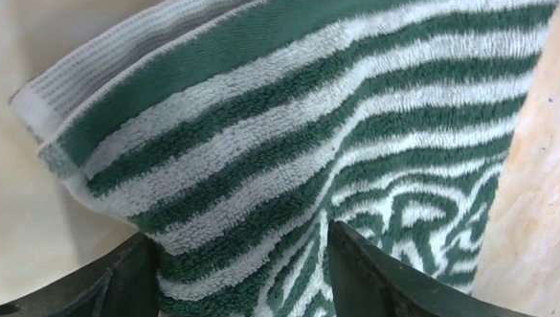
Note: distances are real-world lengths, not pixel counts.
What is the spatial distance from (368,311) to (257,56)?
0.07 metres

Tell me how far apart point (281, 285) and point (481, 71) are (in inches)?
4.66

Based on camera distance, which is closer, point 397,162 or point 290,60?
point 290,60

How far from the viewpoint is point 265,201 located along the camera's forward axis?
5.19 inches

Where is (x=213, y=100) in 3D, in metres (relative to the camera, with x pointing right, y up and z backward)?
(-0.019, 0.016, -0.116)

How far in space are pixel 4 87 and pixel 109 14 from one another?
0.117 feet

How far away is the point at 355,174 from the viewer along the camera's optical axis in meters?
0.16

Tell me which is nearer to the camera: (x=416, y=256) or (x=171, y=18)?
(x=171, y=18)

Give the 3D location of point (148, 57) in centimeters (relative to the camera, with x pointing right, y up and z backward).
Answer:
(-3.4, 2.6, -10.7)

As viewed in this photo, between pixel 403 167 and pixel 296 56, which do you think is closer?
pixel 296 56

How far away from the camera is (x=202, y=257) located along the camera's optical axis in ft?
0.41

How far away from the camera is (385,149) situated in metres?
0.17

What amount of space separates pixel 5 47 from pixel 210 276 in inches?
3.44

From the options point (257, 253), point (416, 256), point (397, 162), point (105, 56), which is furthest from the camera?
point (416, 256)

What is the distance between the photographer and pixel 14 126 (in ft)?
0.37

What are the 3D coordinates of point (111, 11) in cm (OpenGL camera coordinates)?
(-4.9, 4.3, -11.8)

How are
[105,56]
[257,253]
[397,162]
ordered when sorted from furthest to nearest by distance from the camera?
[397,162] → [257,253] → [105,56]

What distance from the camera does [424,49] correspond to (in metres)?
0.16

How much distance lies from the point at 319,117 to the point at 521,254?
0.868 ft

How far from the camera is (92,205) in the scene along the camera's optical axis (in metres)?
0.11

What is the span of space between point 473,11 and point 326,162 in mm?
82

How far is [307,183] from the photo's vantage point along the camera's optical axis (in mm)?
139

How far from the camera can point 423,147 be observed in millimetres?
178
